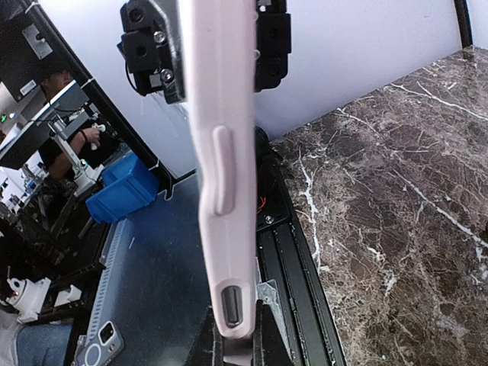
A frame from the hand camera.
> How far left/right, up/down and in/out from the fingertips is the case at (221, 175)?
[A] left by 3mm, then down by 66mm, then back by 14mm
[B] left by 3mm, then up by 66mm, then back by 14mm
[B]
